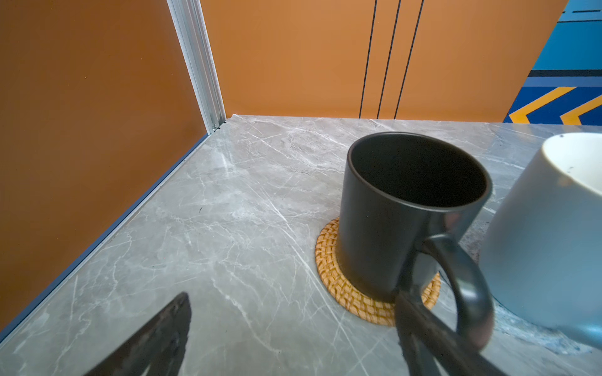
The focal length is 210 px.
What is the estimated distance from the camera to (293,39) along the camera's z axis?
0.407 m

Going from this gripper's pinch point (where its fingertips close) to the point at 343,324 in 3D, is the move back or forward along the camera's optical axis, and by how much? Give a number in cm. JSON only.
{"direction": "forward", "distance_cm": 6.6}

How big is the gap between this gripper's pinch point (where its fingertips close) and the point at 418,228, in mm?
75

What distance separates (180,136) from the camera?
424 millimetres

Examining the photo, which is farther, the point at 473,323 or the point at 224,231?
the point at 224,231

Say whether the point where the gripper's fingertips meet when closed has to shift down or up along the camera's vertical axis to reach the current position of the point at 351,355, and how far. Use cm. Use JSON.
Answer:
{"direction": "down", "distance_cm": 6.0}

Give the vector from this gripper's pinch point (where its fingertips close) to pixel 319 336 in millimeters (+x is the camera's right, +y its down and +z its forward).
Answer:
(19, 54, 61)

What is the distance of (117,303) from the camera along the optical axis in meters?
0.180

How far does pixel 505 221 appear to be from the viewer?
0.478 feet

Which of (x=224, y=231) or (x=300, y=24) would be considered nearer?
(x=224, y=231)

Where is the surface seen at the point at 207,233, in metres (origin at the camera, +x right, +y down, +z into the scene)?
(-0.095, 0.051, 0.232)

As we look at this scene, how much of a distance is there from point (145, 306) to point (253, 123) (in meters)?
0.345

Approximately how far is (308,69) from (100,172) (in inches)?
15.14

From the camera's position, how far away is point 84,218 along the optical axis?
0.265 m

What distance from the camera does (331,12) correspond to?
374 millimetres

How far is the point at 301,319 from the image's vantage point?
164 mm

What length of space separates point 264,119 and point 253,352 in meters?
0.396

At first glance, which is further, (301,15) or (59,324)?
(301,15)

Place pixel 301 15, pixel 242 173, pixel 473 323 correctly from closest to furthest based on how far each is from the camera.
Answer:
pixel 473 323
pixel 242 173
pixel 301 15

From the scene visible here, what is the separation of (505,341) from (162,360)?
214mm

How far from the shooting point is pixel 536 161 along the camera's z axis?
0.125 m

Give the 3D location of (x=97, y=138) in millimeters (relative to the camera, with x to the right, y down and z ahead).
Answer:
(-254, -55, 272)

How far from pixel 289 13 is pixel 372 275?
42.8 cm

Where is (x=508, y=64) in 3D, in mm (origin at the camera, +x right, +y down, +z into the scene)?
(377, -196, 369)

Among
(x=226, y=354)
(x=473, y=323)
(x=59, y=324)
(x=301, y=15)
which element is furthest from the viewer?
(x=301, y=15)

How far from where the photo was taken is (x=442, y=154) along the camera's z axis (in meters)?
0.150

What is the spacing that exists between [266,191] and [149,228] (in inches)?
5.51
